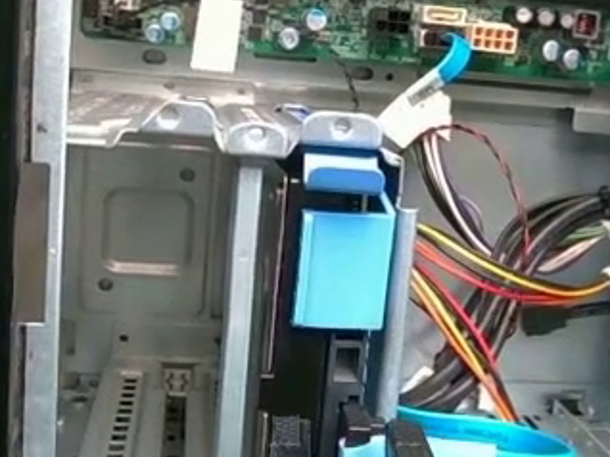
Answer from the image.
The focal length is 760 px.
Input: Which has the larger depth value, the disk @ <340, 267> or the spot at <77, 360>?
Output: Between the disk @ <340, 267> and the spot at <77, 360>, the more distant from the lens is the spot at <77, 360>.
Input: Which has the larger depth value, the spot at <472, 452> or the spot at <484, 48>?
Output: Between the spot at <472, 452> and the spot at <484, 48>, the more distant from the lens is the spot at <484, 48>.
Input: Which has the larger depth value, the spot at <488, 150> or the spot at <350, 434>?
Output: Between the spot at <488, 150> and the spot at <350, 434>, the more distant from the lens is the spot at <488, 150>.
Input: Which has the larger depth value, the spot at <492, 331> or the spot at <296, 417>?
Output: Between the spot at <492, 331> and the spot at <296, 417>, the more distant from the lens is the spot at <492, 331>.
